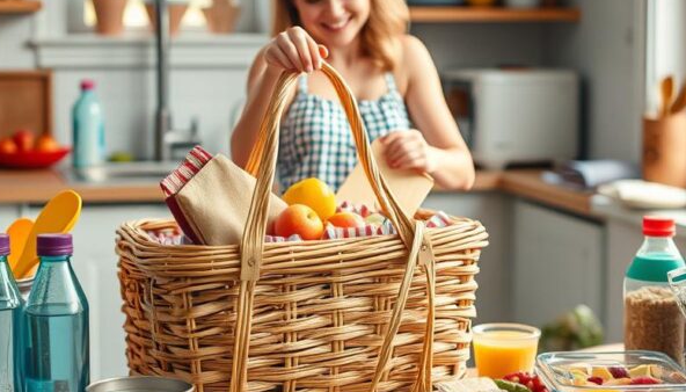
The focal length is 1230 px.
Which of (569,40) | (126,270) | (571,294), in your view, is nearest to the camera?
(126,270)

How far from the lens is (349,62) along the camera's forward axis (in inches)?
105

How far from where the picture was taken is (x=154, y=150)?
4.22m

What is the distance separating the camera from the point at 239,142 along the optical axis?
2.47m

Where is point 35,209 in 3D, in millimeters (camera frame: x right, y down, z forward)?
(-875, 38, 3468)

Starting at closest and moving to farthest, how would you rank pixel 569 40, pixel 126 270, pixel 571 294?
1. pixel 126 270
2. pixel 571 294
3. pixel 569 40

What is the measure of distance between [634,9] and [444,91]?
859mm

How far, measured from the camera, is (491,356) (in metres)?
1.78

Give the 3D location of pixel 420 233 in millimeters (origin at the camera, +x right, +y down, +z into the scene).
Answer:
(95, 46, 1511)

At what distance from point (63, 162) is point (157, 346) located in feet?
9.23

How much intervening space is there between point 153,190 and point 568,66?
5.14 feet

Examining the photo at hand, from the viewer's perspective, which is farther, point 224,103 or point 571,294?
point 224,103

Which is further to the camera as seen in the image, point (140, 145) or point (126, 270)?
point (140, 145)

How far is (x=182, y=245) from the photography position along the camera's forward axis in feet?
4.84

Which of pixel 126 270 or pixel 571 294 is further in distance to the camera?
pixel 571 294

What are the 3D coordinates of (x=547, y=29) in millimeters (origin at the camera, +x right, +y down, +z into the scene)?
(735, -598, 4418)

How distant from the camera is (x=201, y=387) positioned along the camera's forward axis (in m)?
1.48

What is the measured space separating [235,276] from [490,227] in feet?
8.22

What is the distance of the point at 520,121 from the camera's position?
3.99 metres

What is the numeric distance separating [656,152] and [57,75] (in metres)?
2.03

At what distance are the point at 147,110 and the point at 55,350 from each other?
2909 mm

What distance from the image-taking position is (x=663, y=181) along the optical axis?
3.30 meters

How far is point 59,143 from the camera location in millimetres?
4200
